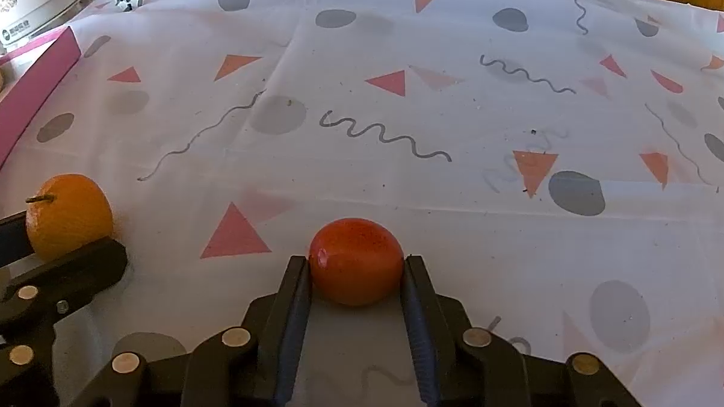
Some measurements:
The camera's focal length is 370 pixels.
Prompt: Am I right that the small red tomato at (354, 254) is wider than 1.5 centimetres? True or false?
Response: True

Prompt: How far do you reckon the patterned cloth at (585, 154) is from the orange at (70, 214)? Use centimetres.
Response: About 23.4 centimetres, straight-line.

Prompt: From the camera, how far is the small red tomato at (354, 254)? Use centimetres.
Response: 10.9 centimetres, roughly.

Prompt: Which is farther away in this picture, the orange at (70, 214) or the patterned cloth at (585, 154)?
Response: The patterned cloth is deeper.

